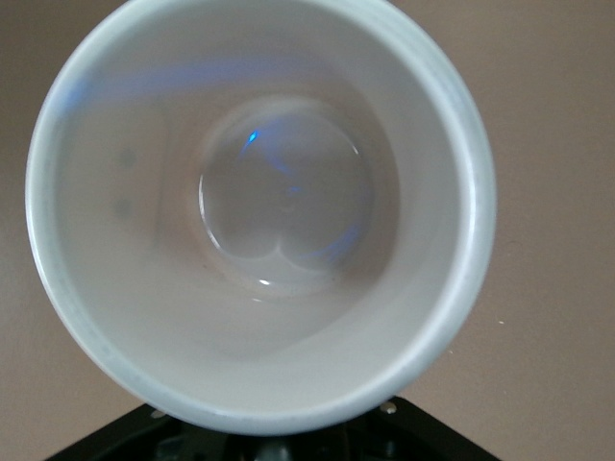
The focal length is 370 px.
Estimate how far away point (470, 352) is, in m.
0.17
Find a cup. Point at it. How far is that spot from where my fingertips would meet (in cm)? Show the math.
Where the fingertips would meet: at (285, 367), depth ~ 16.4 cm
Cup: at (261, 187), depth ~ 16.1 cm
Forward = object depth - fingertip depth = 16.1 - 16.4 = -0.3 cm
Right of the fingertips ~ -1.0 cm
Down from the fingertips ~ -7.9 cm
Total distance = sqrt(forward**2 + right**2 + down**2) = sqrt((-0.3)**2 + (-1.0)**2 + (-7.9)**2) = 8.0 cm
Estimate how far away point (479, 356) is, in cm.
16.6
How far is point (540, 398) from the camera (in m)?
0.17
